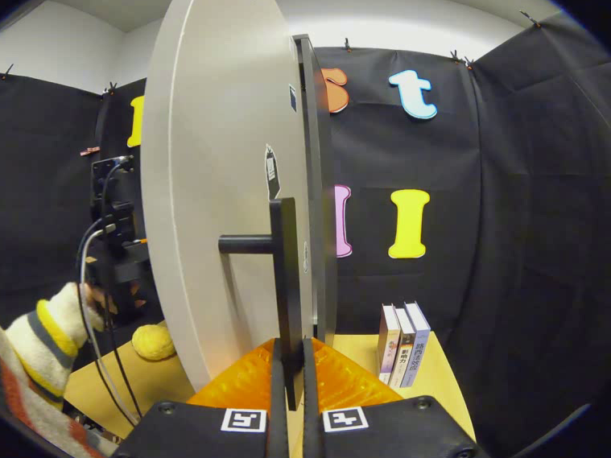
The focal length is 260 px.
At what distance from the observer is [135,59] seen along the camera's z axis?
0.852 metres

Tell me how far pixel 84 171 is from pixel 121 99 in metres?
0.443

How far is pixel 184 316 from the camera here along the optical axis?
9.1cm

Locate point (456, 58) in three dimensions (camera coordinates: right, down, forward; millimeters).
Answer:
(653, -804, 719)

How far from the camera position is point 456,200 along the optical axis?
0.846m

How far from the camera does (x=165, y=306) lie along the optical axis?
0.296ft

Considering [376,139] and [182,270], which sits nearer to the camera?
[182,270]

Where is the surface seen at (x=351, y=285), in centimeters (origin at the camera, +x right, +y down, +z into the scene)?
(17.4, 24.0, 94.2)

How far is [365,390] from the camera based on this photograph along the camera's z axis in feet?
0.264

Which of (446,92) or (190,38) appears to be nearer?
(190,38)

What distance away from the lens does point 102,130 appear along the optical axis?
0.895 metres

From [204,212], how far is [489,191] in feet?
3.316

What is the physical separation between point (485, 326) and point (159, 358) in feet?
3.859

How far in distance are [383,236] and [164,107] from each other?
0.896m

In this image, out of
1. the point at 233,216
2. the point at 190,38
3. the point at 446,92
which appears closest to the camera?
the point at 190,38

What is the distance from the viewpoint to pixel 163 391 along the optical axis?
499mm

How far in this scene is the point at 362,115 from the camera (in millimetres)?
831

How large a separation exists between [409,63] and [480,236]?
0.810 m

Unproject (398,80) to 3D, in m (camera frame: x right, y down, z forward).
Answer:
(0.363, -0.632, 0.782)

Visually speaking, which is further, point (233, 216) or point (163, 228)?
point (233, 216)

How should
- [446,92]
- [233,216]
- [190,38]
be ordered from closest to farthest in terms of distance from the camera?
[190,38], [233,216], [446,92]

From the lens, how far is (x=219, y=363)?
4.17 inches

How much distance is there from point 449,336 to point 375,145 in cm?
96.3
